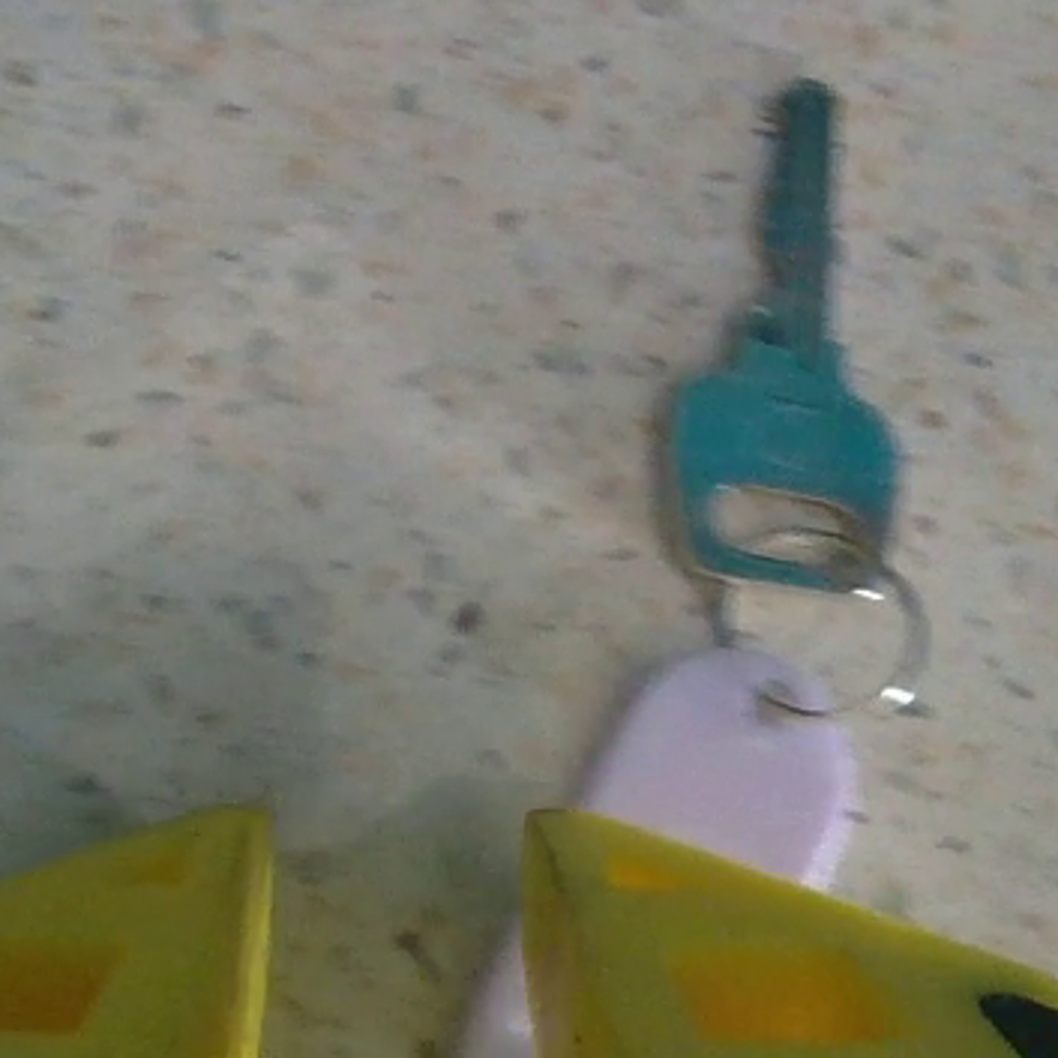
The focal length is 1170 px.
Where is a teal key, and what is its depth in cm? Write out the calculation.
Position in the image: (783, 457)
Endpoints: (783, 91), (783, 582)
Size in pixels = 582 - 91 = 491 px
True size ~ 5.0 cm
Depth = focal length * true size / size in pixels = 1170 * 5.0 / 491 = 11.9 cm
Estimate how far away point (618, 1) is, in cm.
11.8
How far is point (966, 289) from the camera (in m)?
0.119
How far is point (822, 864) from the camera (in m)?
0.101
